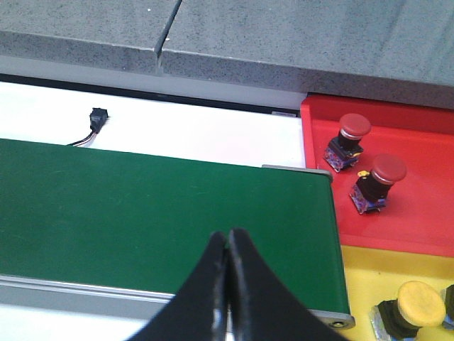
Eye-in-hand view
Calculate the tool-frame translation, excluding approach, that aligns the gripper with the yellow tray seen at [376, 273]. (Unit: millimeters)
To line the gripper up with the yellow tray seen at [376, 273] in its own frame, it should move 164 mm right and 177 mm down.
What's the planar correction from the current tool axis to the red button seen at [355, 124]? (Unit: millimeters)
To center the red button seen at [355, 124] on the tool axis, the gripper moves 160 mm right and 36 mm down.
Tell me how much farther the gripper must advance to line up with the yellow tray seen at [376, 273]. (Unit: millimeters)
The yellow tray seen at [376, 273] is 216 mm ahead.
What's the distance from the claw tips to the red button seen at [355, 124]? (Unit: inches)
About 14.1 in straight-line.
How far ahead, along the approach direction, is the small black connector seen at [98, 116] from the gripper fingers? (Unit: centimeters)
I'd say 40.1 cm.
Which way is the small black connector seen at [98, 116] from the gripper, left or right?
The small black connector seen at [98, 116]? left.
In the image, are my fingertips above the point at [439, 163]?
Nope.
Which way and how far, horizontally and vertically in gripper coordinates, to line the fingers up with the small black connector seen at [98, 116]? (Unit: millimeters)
To line the gripper up with the small black connector seen at [98, 116] in its own frame, it should move 185 mm left and 44 mm down.
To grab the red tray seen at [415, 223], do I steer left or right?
Right!
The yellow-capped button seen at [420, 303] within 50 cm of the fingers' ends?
yep
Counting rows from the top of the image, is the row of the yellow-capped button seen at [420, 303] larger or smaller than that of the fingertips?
The row number is larger for the yellow-capped button seen at [420, 303].
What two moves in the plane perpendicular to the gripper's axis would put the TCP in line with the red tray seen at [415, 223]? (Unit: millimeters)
The alignment correction needed for the red tray seen at [415, 223] in gripper coordinates is 230 mm right and 148 mm down.
